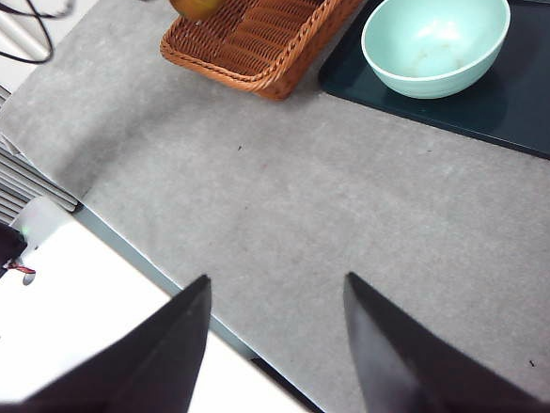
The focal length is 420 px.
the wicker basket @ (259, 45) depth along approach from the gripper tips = 17.3 inches
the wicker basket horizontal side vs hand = Left
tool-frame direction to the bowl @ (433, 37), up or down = Up
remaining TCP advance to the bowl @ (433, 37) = 13.1 inches
